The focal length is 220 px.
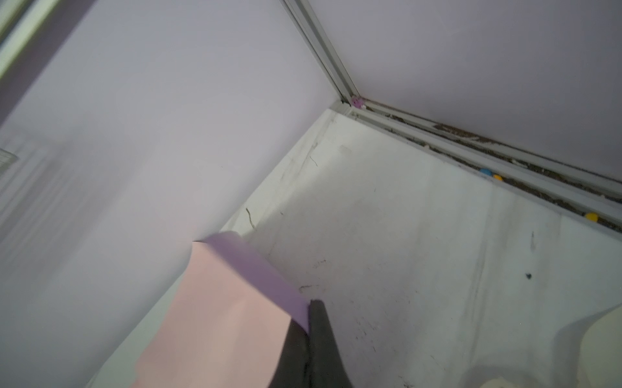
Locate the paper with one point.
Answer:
[218, 302]

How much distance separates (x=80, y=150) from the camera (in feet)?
1.175

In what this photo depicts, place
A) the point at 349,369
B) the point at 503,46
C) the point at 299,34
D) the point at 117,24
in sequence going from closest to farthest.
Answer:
the point at 503,46 → the point at 349,369 → the point at 117,24 → the point at 299,34

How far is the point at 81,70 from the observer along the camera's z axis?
0.319 meters

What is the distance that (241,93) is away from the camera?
1.387ft

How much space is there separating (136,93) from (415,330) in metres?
0.491

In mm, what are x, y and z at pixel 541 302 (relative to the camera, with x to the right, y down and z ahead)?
(182, 83, 169)

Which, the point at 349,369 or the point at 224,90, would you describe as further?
the point at 224,90

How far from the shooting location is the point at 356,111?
17.80 inches

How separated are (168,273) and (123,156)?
277mm

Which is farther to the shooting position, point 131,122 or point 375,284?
point 131,122

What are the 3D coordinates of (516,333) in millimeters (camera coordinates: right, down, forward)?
(162, 106, 169)

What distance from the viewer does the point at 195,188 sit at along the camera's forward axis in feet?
1.517

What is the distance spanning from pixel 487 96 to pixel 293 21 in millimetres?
337

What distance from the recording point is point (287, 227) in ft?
1.239

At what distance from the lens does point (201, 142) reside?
42.9 centimetres

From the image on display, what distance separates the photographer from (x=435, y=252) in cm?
22.8

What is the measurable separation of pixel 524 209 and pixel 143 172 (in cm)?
55.1
